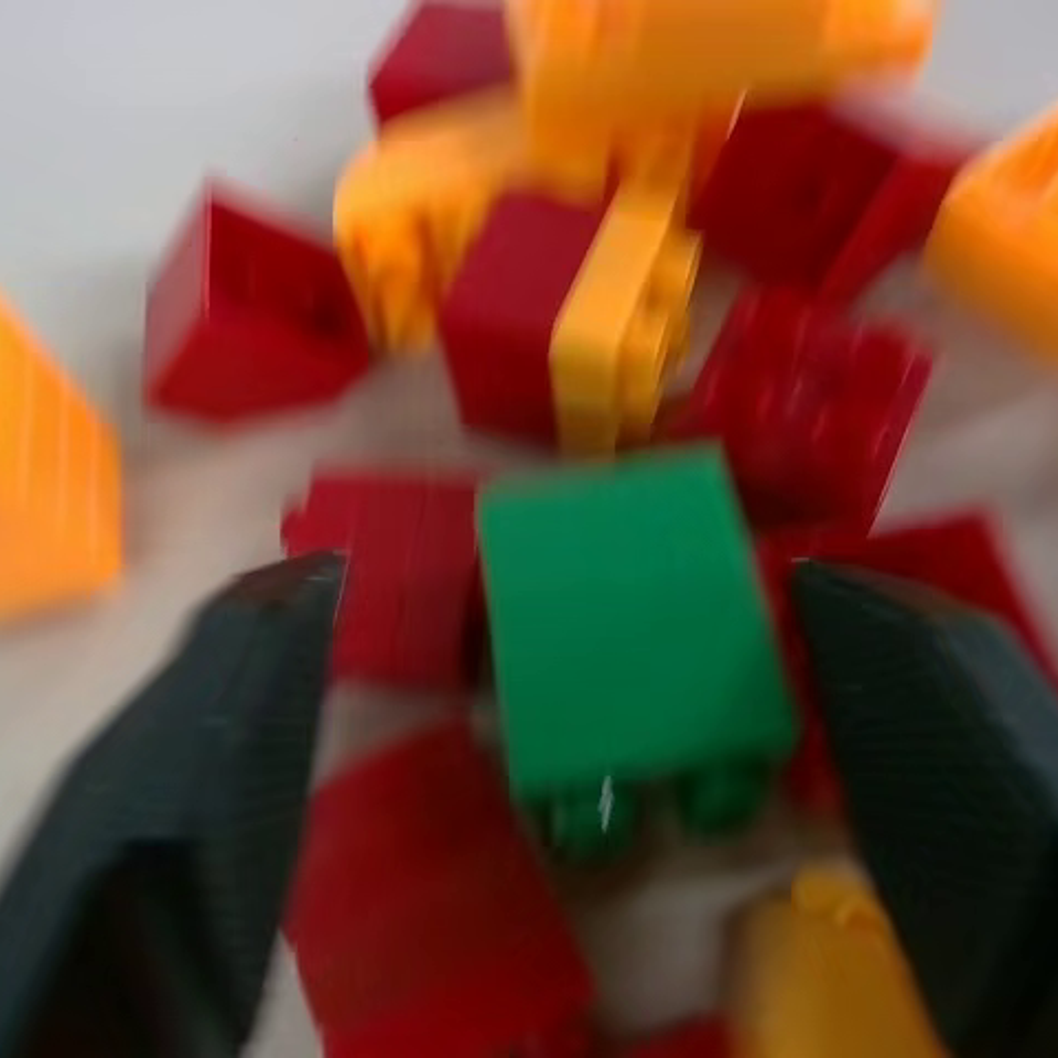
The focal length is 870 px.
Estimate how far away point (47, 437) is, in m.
0.137
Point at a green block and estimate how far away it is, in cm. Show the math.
Location: (638, 671)
Edge pixels: (497, 671), (771, 629)
Size in pixels = √((771 − 497)² + (671 − 629)²) = 277 px
Actual size ≈ 3.2 cm
Depth = focal length × actual size ÷ size in pixels = 870 × 3.2 ÷ 277 = 10.1 cm
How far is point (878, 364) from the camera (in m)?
0.130
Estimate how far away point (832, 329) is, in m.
0.134
